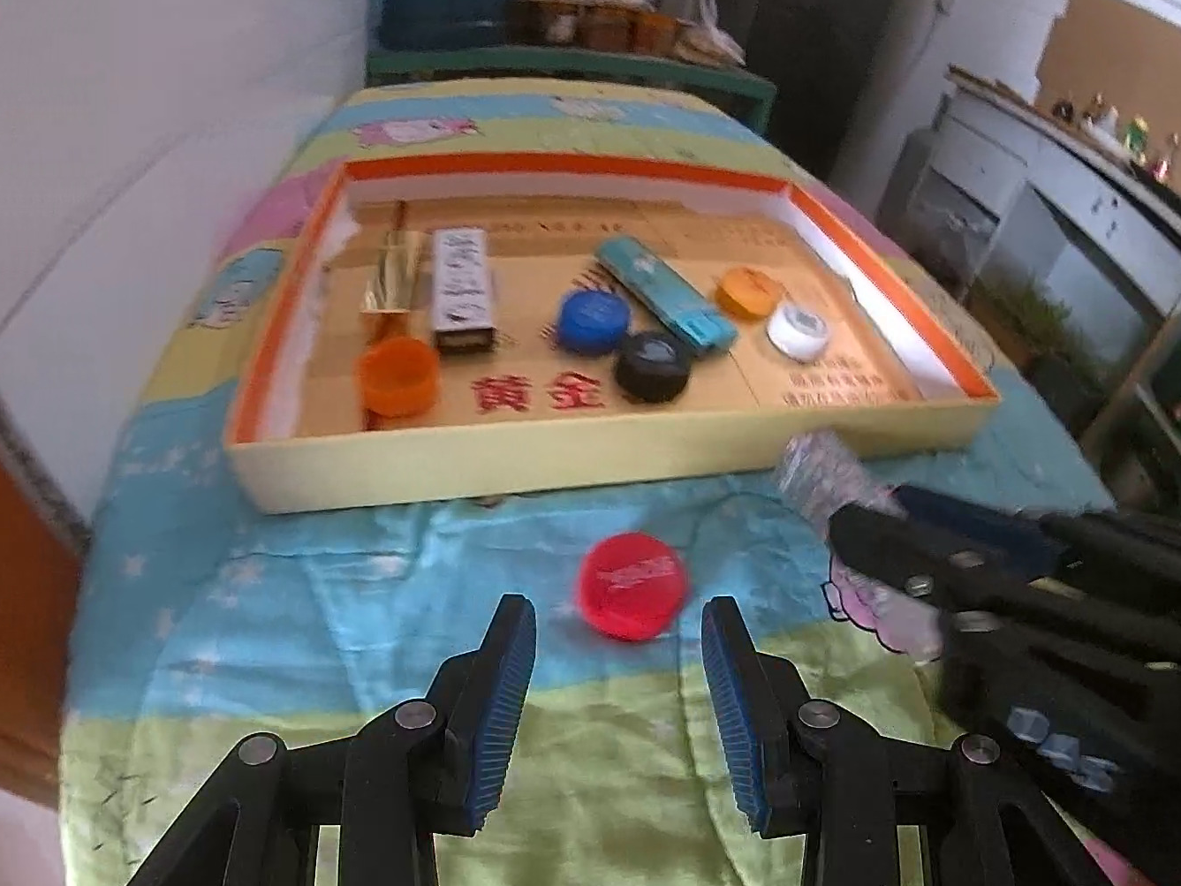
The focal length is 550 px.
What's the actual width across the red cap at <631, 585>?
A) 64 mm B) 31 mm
B
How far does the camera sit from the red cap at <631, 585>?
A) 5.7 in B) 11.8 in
A
